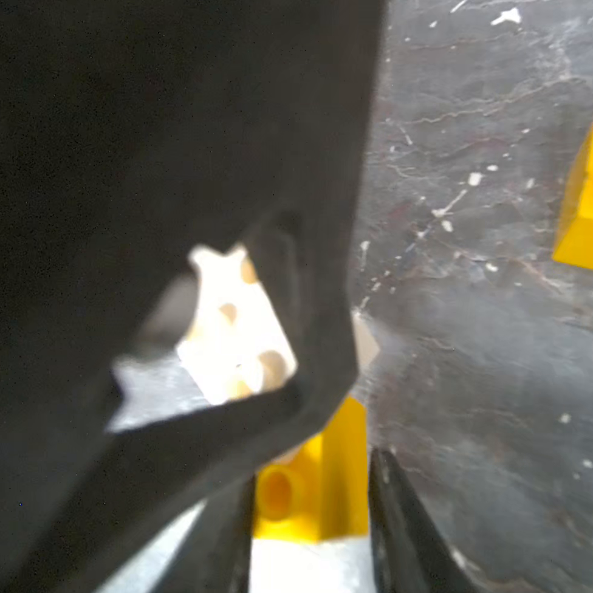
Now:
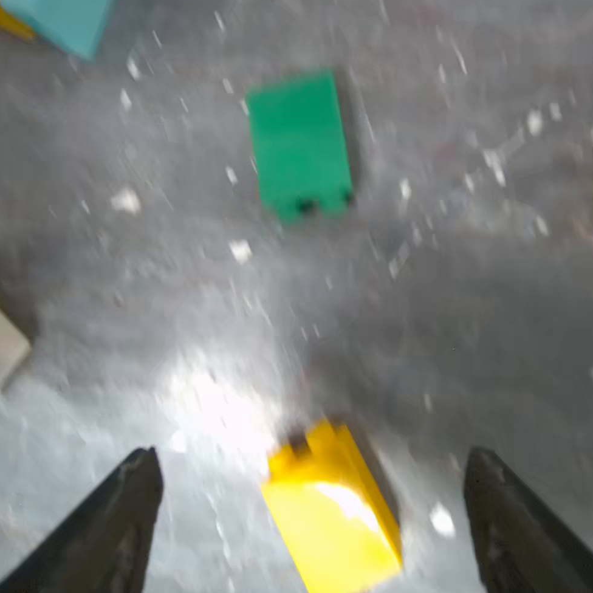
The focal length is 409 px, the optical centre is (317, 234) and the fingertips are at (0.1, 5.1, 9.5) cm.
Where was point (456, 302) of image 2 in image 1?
[415, 345]
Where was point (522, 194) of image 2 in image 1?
[469, 239]
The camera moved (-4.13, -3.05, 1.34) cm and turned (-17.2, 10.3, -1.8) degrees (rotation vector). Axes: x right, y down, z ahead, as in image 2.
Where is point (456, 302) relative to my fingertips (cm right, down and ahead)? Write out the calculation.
Match in image 1: (415, 345)
Lens distortion: small
Without the rotation = (415, 345) rotated by (17.2, -10.3, 1.8) degrees = (336, 220)
Parallax in x = 336 − 456 = -120 px
Pixels from centre = 336 − 317 = 19 px
Depth = (focal length × move right − pixels from centre × move ahead) / parallax = (409 × (-4.13) − 19 × 1.34) / (-120) = (-1689.17 − 25.46) / (-120) = -1714.63 / (-120) = 14.3 cm
Right of the camera ≈ 4.9 cm
Down from the camera ≈ 2.2 cm
From the fingertips = (right, down, depth) − fingertips = (4.9, 2.2, 14.3) − (0.1, 5.1, 9.5) = (4.8, -2.9, 4.8) cm
Between the fingers? no
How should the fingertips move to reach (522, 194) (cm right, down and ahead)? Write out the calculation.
Match in image 1: (469, 239)
Lens distortion: small
Without the rotation = (469, 239) rotated by (17.2, -10.3, 1.8) degrees = (395, 119)
Parallax in x = 395 − 522 = -127 px
Pixels from centre = 395 − 317 = 78 px
Depth = (focal length × move right − pixels from centre × move ahead) / parallax = (409 × (-4.13) − 78 × 1.34) / (-127) = (-1689.17 − 104.52) / (-127) = -1793.69 / (-127) = 14.1 cm
Right of the camera = (x − centre x) × depth / focal length = (522 − 317) × 14.1 / 409 = 7.1 cm
Down from the camera = (y − centre y) × depth / focal length = (194 − 234) × 14.1 / 409 = -1.4 cm
From the fingertips = (right, down, depth) − fingertips = (7.1, -1.4, 14.1) − (0.1, 5.1, 9.5) = (7.0, -6.5, 4.6) cm
Between the fingers? no
